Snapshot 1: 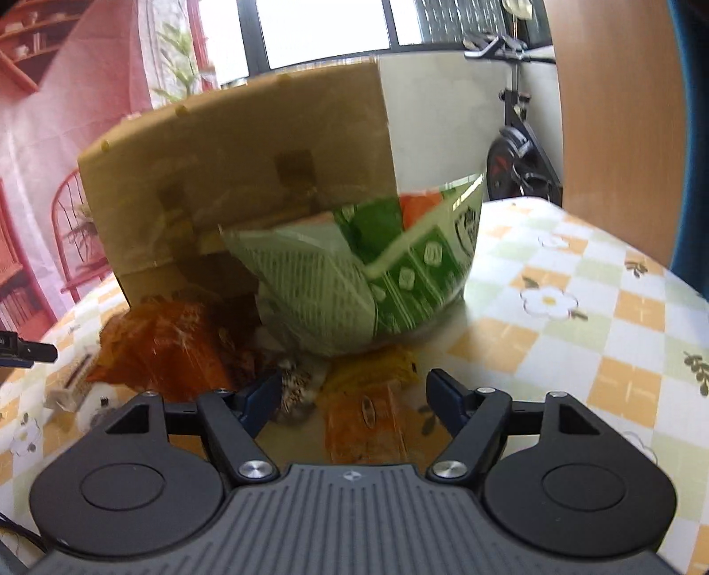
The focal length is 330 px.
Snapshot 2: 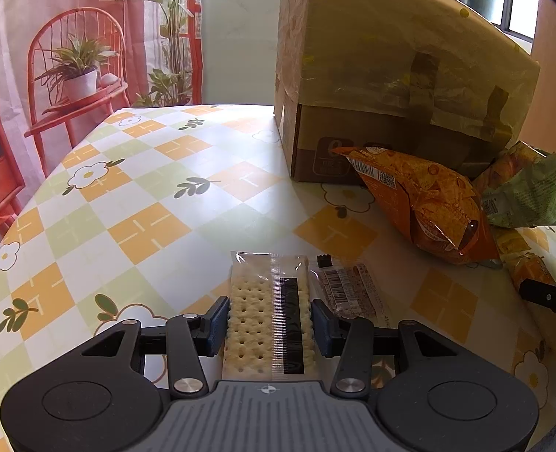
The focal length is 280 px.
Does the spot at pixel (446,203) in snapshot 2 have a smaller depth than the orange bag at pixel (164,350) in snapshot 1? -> yes
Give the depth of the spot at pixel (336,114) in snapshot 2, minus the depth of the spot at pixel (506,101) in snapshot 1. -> -35.4 inches
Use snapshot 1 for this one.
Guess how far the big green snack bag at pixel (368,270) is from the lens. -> approx. 6.9 inches
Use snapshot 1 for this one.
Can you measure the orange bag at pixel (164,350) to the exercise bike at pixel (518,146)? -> approx. 53.2 inches
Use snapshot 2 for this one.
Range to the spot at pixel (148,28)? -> approx. 27.9 inches
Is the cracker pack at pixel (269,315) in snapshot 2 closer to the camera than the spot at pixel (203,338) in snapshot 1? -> yes
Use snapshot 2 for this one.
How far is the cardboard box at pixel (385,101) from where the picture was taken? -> approx. 7.7 inches
